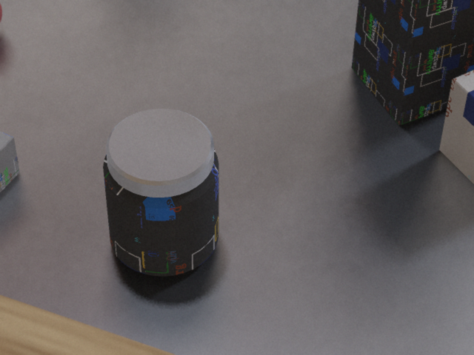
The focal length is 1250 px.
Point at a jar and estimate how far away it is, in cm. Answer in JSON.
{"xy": [161, 191], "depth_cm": 78.3}
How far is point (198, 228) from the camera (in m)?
0.818
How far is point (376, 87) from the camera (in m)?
0.963
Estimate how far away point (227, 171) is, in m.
0.915
